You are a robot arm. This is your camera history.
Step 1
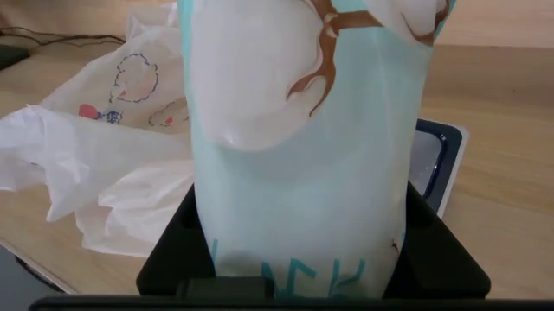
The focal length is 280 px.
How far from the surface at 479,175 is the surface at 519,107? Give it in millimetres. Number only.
128
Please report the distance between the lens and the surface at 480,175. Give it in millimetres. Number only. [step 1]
266
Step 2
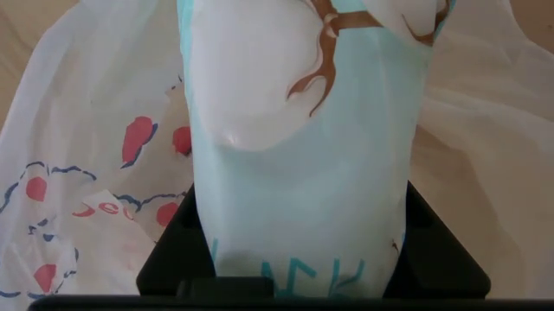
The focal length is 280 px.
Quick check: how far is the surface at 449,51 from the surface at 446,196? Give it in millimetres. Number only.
88
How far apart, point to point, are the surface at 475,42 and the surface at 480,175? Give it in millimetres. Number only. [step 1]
263
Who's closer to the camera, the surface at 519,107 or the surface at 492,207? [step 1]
surface at 492,207
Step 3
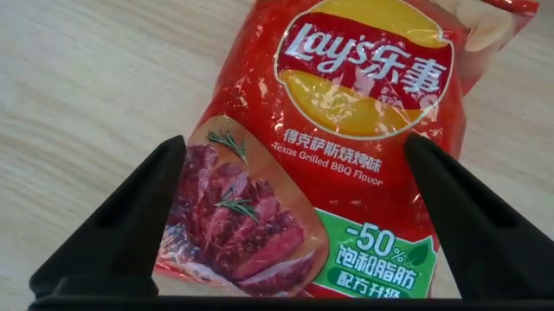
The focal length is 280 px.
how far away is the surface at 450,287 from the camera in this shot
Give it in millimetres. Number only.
180
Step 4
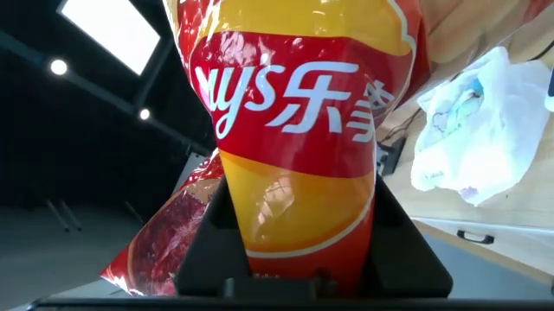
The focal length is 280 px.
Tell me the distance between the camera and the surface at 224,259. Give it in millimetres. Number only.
71
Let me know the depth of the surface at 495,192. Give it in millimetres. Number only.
474
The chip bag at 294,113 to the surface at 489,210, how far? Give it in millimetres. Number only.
563
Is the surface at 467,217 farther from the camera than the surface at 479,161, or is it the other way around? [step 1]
surface at 479,161
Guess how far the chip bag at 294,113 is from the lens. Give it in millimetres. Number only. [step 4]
66
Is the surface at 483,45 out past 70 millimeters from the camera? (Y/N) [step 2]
Y
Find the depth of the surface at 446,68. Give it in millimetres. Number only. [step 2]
169
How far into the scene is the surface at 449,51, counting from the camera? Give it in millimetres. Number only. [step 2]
169
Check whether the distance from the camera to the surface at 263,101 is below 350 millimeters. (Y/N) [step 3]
Y
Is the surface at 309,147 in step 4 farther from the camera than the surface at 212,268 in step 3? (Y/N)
N
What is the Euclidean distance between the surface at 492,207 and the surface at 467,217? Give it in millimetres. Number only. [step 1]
24
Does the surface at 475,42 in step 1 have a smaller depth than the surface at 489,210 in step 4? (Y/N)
Y
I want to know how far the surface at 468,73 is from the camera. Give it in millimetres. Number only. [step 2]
164
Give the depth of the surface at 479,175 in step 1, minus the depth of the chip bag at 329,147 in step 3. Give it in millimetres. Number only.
132
